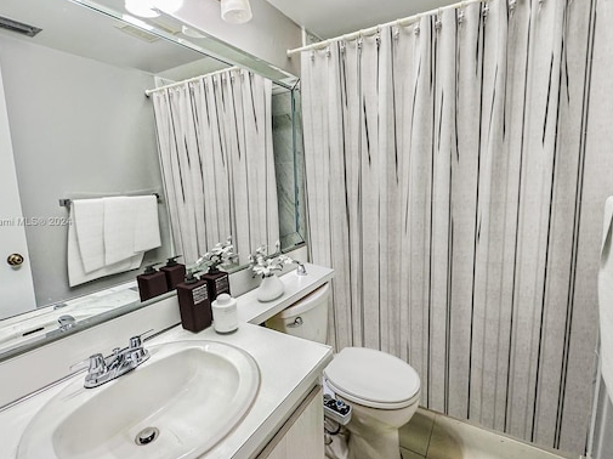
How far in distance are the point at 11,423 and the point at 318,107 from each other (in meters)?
1.67

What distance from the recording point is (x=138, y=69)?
1.00m

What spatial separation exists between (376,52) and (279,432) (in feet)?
5.40

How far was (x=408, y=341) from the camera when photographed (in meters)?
1.71

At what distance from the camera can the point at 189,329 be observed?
1053 millimetres

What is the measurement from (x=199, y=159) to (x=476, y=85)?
124cm

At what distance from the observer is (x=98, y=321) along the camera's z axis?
88 cm

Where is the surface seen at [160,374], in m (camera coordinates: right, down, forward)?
(-0.41, 0.41, 0.88)

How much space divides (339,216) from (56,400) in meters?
1.38

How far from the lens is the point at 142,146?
3.33 ft

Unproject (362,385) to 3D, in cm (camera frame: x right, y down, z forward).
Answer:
(24, 68, 137)

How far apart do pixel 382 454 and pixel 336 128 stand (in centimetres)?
161

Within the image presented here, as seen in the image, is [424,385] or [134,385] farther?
[424,385]

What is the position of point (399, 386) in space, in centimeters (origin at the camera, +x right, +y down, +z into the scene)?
(40, 67, 135)

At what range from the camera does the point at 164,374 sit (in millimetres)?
887

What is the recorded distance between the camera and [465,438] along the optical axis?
163 centimetres

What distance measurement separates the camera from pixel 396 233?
166 cm

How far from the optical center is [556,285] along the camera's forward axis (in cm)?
134

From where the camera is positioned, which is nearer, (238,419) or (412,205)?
(238,419)

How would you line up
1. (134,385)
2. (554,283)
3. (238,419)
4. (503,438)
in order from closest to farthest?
(238,419)
(134,385)
(554,283)
(503,438)

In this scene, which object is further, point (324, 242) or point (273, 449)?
point (324, 242)

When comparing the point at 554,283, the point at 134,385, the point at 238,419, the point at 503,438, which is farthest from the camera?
the point at 503,438

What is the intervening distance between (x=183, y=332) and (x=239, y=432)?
51 cm
